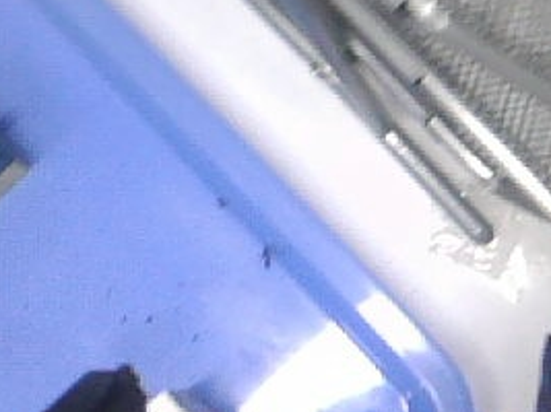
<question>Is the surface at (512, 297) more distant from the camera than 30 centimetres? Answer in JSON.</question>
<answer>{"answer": true}</answer>
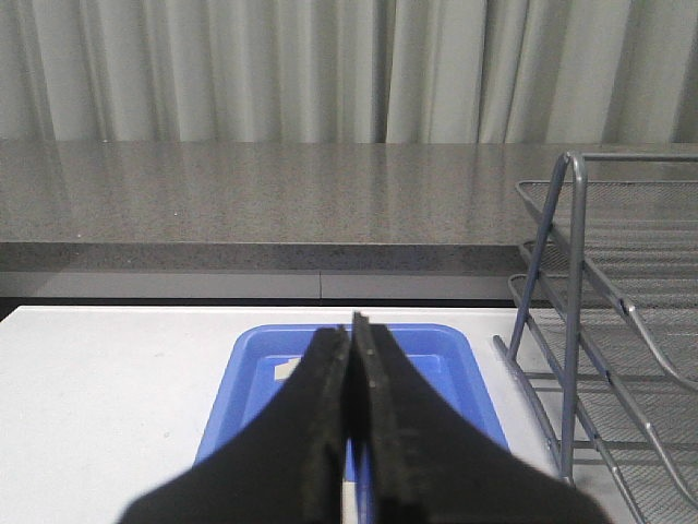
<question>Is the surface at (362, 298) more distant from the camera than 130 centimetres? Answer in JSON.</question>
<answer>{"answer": false}</answer>
